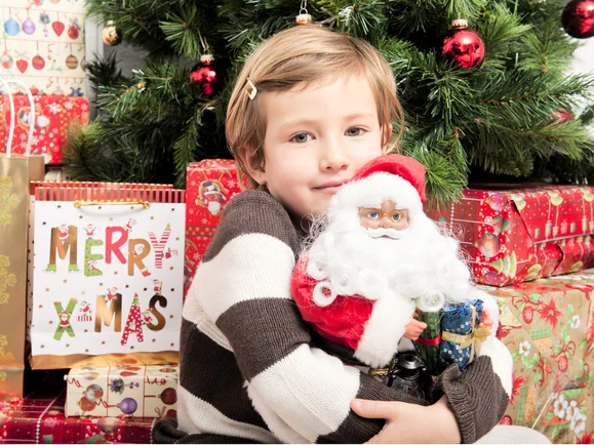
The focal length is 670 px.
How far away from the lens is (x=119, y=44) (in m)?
1.67

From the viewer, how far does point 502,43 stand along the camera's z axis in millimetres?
1326

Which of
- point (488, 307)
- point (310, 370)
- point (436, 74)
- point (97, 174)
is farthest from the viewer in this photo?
point (97, 174)

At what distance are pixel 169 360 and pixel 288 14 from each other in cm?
70

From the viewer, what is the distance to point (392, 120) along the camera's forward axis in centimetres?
120

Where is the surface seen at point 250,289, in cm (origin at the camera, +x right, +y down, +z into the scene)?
(-5, 8, 76)

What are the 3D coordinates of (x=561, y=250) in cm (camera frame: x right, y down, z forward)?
(58, 6, 147)

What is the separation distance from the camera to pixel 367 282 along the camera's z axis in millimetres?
727

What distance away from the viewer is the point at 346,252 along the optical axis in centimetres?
75

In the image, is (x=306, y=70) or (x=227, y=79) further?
(x=227, y=79)

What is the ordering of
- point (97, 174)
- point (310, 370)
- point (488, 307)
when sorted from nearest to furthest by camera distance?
point (310, 370), point (488, 307), point (97, 174)

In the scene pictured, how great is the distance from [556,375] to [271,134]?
769 mm

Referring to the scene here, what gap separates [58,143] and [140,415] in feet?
2.14

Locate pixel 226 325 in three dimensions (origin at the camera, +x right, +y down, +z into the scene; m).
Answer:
(-0.08, 0.12, 0.78)

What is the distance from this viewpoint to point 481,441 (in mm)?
934

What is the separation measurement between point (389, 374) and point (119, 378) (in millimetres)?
607

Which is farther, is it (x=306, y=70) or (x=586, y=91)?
(x=586, y=91)

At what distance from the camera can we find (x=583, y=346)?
1.32 m

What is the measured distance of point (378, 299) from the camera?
0.74 meters

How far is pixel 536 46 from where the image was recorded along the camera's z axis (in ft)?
4.87

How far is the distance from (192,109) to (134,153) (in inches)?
7.6

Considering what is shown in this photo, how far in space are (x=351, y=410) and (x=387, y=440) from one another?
56mm
